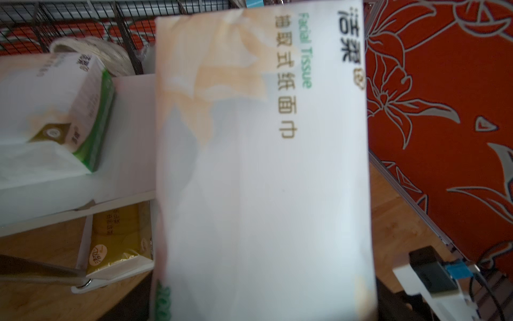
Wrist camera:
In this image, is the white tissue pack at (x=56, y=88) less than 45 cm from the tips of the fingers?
Yes.
